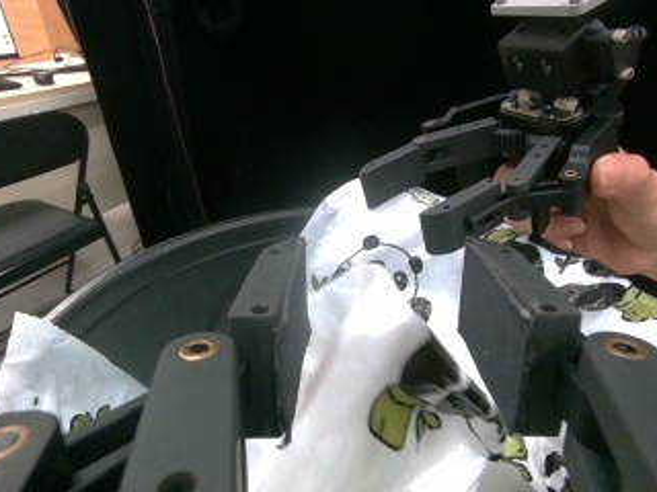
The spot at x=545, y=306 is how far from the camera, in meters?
I'd say 0.073 m.
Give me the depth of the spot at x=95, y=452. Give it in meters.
Depth: 0.067 m.
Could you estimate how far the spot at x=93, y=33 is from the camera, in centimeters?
Looks like 128.1 cm.
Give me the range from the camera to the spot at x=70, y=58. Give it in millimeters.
It's 1966 mm away.
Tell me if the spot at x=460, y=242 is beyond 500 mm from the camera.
No
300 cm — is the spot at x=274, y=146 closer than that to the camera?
Yes
